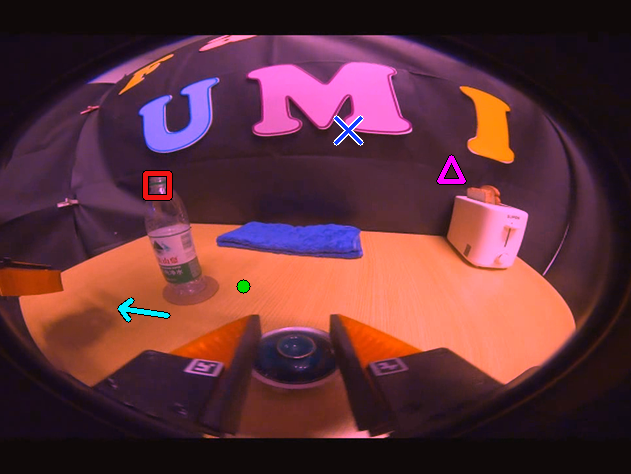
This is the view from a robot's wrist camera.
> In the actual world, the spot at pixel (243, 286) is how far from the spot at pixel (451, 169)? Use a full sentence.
distance from the spot at pixel (243, 286) to the spot at pixel (451, 169) is roughly 558 mm
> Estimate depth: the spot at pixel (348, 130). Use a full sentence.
The spot at pixel (348, 130) sits 429 mm from the camera.
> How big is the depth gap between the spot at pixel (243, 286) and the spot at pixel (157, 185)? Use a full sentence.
The extra depth of the spot at pixel (243, 286) over the spot at pixel (157, 185) is 104 mm.
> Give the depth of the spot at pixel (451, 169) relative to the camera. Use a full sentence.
From where the picture was taken, the spot at pixel (451, 169) is about 433 mm away.
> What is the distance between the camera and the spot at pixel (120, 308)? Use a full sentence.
The estimated depth of the spot at pixel (120, 308) from the camera is 208 mm.
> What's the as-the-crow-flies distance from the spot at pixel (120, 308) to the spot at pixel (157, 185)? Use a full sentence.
As the crow flies, the spot at pixel (120, 308) to the spot at pixel (157, 185) is 236 mm.
